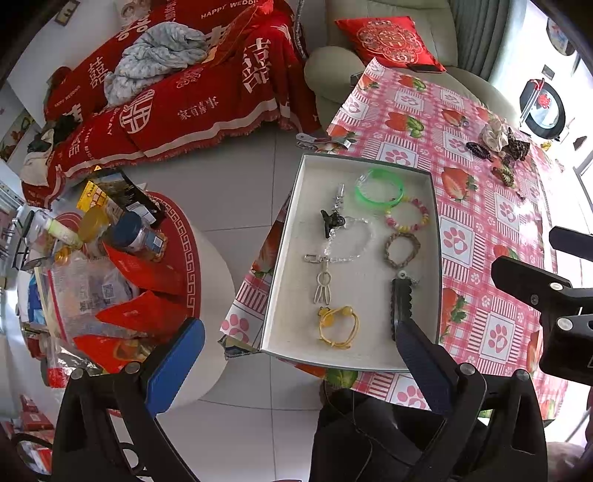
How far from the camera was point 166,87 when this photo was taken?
2.559 feet

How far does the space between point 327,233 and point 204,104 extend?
990 mm

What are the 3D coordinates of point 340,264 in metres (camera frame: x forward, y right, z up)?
(0.298, 0.055, -0.015)

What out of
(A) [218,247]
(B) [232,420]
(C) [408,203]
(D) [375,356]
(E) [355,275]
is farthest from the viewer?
(A) [218,247]

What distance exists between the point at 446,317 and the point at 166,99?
1317 millimetres

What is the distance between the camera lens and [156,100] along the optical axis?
0.791 meters

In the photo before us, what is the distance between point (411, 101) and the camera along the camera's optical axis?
431 millimetres

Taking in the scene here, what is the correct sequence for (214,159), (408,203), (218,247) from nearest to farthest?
(408,203) < (218,247) < (214,159)

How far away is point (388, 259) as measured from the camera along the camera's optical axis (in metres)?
0.290

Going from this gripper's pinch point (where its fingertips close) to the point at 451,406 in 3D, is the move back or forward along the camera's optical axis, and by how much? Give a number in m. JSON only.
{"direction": "back", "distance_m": 0.080}

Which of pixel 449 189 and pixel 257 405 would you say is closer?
pixel 449 189

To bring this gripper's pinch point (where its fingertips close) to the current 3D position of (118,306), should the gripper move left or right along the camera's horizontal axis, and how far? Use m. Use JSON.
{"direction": "left", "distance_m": 0.330}

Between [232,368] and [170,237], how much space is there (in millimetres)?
531

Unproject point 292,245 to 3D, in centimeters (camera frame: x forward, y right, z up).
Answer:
(31.5, -0.8, 1.1)

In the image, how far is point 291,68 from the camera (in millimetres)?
712

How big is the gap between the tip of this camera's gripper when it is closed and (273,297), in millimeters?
148

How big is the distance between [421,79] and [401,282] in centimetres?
64.4

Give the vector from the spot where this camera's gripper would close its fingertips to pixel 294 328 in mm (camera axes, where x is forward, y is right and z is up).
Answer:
(146, -6, -59)

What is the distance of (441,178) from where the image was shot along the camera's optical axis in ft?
1.118

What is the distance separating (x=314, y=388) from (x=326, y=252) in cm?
64.4

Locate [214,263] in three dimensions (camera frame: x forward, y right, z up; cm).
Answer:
(63.9, -24.9, -3.1)

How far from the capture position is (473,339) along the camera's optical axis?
245 millimetres

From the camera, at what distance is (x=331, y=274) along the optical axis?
0.295 meters

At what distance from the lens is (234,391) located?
73.9cm

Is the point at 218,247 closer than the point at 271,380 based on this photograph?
No

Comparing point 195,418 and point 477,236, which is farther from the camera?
point 195,418

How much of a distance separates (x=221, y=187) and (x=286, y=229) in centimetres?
87.9
